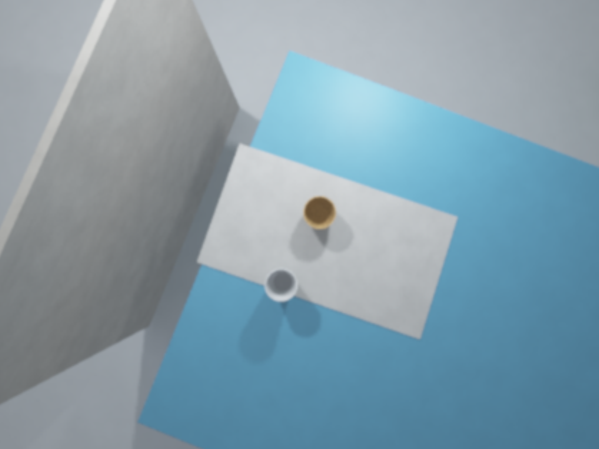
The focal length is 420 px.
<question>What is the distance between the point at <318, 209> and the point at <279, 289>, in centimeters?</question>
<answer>Roughly 23 cm</answer>
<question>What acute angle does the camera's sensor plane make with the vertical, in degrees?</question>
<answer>Roughly 87°</answer>
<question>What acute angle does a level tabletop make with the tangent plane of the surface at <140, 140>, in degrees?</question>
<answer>Roughly 90°</answer>
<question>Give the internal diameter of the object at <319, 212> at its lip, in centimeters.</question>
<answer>Roughly 8 cm</answer>
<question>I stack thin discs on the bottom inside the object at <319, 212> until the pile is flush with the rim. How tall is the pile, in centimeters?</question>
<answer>Roughly 6 cm</answer>
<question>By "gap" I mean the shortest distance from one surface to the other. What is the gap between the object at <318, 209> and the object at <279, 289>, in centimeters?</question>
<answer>Roughly 12 cm</answer>
